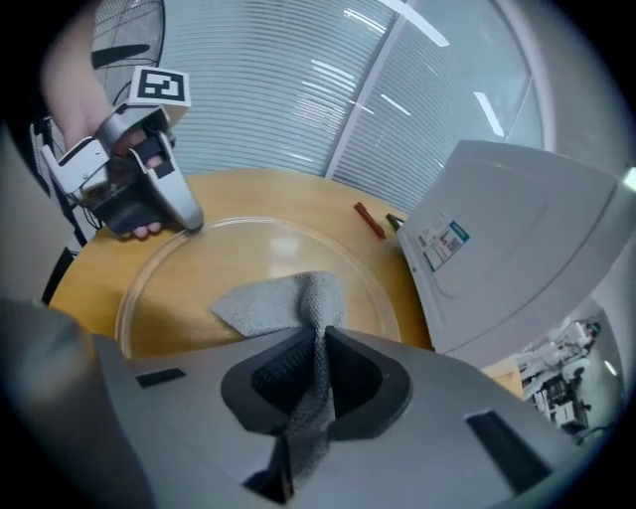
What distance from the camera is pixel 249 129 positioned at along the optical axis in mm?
431

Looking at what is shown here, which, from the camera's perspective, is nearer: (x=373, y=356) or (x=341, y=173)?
(x=373, y=356)

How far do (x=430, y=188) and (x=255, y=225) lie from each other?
1.049 ft

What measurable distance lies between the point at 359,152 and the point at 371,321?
67.8 cm

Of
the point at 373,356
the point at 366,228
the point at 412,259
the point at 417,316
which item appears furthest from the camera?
the point at 366,228

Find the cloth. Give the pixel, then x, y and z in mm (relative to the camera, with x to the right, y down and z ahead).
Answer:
[280, 302], at (-33, 42, 122)

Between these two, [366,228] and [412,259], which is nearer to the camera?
[412,259]

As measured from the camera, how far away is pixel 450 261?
15.2cm

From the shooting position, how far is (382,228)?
362 mm

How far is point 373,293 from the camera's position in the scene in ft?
0.584

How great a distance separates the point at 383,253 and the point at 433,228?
0.098 m

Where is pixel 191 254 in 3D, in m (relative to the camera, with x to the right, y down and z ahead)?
(-0.130, 0.001, 0.126)

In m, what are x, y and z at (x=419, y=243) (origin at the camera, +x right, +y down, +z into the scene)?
(0.170, -0.018, 0.226)

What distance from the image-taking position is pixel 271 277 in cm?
14.6

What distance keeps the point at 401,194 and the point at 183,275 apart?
95.0cm

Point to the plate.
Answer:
(164, 265)

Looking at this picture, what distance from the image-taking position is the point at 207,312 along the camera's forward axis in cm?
9.9

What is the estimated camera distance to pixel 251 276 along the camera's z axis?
13.8 centimetres

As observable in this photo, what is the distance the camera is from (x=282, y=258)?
6.66 inches
